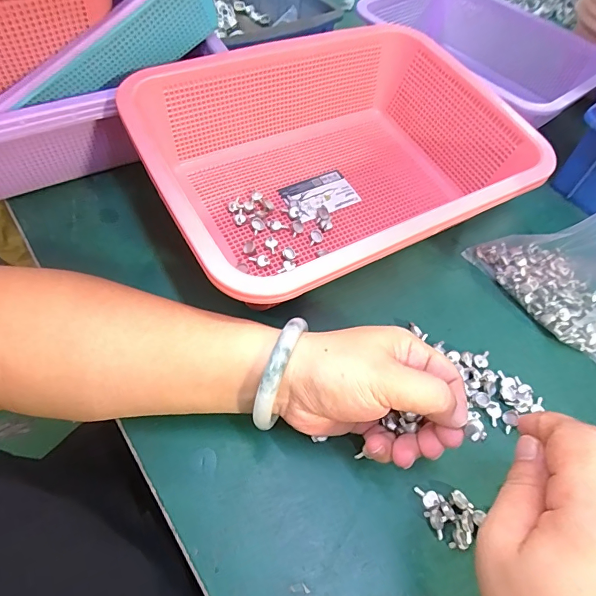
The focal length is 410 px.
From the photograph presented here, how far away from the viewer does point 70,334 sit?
0.759 ft

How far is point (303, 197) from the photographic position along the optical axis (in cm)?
38.1

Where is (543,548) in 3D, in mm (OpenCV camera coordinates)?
(96, 98, 162)

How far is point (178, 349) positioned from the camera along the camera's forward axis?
0.235 metres

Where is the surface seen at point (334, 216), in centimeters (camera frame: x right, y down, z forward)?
(3.3, -7.4, 37.4)

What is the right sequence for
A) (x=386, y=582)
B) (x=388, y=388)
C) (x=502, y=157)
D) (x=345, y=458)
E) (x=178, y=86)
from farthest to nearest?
(x=502, y=157) → (x=178, y=86) → (x=345, y=458) → (x=386, y=582) → (x=388, y=388)

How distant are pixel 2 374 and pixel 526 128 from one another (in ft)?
1.385

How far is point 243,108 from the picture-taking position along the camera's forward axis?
38.0cm

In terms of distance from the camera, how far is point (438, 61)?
39.5cm

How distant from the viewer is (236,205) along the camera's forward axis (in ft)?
1.184

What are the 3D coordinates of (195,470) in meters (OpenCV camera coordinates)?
(-0.065, 0.108, 0.260)

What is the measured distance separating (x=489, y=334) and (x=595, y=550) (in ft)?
0.649

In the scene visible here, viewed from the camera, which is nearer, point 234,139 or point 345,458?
point 345,458

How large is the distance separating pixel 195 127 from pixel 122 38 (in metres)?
0.081

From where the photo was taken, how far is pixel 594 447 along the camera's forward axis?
17.6cm

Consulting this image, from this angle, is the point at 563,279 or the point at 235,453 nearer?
the point at 235,453

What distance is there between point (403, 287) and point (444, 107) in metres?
0.190

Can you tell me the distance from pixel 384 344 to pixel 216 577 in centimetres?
16.0

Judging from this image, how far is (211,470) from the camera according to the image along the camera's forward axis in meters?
0.261

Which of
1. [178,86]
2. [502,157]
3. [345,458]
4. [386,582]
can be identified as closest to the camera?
[386,582]

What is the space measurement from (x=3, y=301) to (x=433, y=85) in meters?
0.401

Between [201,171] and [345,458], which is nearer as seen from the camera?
[345,458]

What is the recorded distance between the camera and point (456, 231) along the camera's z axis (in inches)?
15.54
